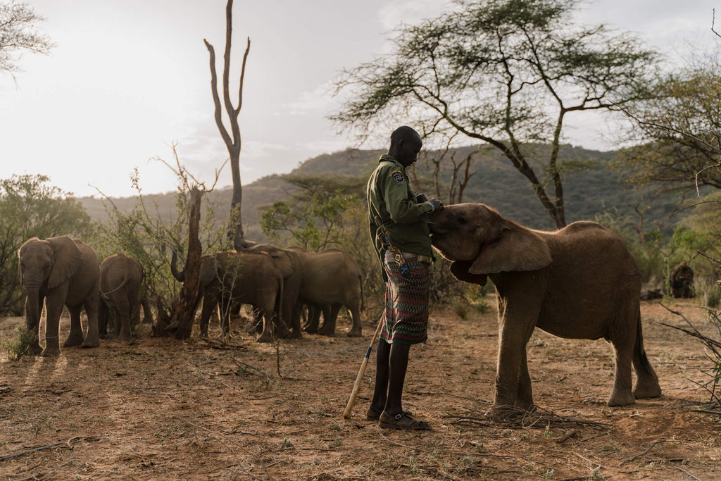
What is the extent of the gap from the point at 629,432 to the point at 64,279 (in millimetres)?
6678

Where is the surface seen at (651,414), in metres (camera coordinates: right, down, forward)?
(2.22, 1.33, 4.50)

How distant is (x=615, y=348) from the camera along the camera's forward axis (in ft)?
16.9

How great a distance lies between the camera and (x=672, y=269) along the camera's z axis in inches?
720

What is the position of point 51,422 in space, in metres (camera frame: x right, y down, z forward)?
(-2.33, 1.37, 4.45)

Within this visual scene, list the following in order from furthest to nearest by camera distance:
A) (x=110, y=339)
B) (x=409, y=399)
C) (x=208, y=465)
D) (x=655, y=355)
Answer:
(x=110, y=339) → (x=655, y=355) → (x=409, y=399) → (x=208, y=465)

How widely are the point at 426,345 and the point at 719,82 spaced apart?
7.36m

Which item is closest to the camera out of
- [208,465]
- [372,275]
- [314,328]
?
[208,465]

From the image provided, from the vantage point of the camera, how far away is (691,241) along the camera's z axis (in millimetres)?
15539

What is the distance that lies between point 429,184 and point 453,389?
23.4 m

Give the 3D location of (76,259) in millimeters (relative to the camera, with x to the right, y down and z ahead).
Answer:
(-3772, 252, 7848)

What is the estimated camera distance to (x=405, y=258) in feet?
13.7

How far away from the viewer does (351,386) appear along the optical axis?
229 inches

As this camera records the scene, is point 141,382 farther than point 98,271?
No

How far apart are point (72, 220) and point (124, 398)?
12471mm

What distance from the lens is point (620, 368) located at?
16.6 ft

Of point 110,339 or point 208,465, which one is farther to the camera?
point 110,339

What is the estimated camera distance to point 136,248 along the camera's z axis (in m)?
9.27

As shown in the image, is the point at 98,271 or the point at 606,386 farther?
the point at 98,271

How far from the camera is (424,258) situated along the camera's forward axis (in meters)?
4.17

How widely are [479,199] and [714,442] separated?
44.4 meters

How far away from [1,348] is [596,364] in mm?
7653

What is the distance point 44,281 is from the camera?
7.48 meters
